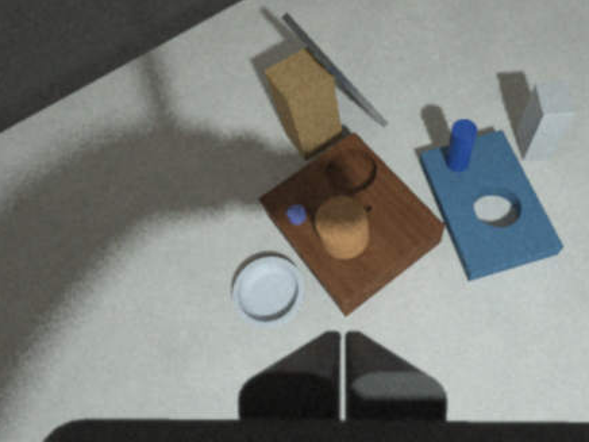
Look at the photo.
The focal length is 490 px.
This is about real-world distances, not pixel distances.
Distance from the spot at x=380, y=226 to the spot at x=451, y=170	9.8 centimetres
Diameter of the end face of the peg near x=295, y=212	1.6 centimetres
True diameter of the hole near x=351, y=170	4.8 centimetres
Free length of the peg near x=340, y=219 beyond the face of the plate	3.5 centimetres
